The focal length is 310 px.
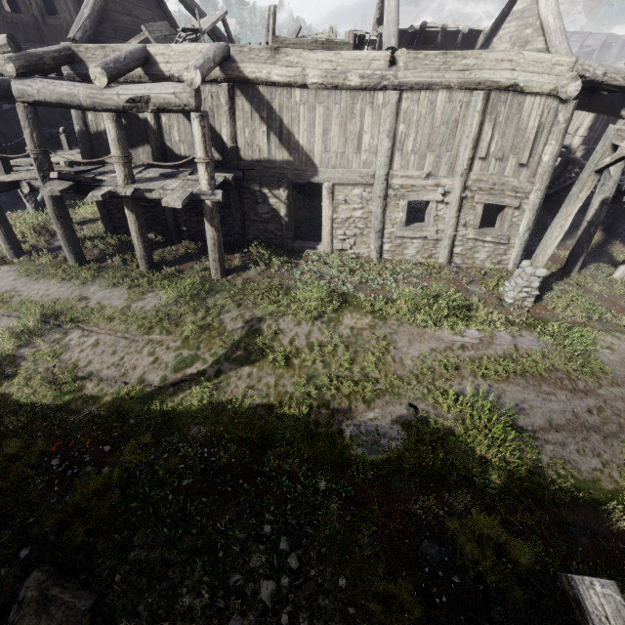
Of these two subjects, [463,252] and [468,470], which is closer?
[468,470]

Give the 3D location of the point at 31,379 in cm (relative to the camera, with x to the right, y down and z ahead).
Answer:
(-601, 143, 669)

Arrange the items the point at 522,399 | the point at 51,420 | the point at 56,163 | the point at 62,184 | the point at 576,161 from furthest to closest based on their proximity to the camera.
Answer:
the point at 576,161 > the point at 56,163 > the point at 62,184 > the point at 522,399 > the point at 51,420

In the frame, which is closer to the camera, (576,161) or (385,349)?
(385,349)

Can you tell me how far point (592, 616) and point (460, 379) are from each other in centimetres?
454

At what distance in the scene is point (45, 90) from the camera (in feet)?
24.5

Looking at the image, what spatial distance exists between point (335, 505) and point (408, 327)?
4.80 m

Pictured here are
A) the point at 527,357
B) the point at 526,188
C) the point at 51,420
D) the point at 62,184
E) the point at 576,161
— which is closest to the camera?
the point at 51,420

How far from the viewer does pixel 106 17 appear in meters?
10.3

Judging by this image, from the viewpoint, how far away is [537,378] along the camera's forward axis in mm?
7352

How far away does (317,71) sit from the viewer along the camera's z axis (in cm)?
859

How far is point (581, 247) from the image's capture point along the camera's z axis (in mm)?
10602

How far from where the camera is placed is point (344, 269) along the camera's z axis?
35.1 feet

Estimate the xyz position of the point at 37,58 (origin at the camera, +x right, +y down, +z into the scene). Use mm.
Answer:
(-6890, -6376, 7832)

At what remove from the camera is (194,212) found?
11195 millimetres

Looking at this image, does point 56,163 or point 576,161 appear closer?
point 56,163

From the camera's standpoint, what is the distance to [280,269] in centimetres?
1052

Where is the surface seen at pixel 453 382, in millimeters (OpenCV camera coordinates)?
(3221, 1594, 7133)

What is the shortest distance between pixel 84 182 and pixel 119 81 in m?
3.33

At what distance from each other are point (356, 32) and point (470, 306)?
8613mm

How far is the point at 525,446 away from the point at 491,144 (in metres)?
8.28

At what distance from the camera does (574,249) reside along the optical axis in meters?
10.8

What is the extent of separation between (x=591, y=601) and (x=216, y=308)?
822 centimetres
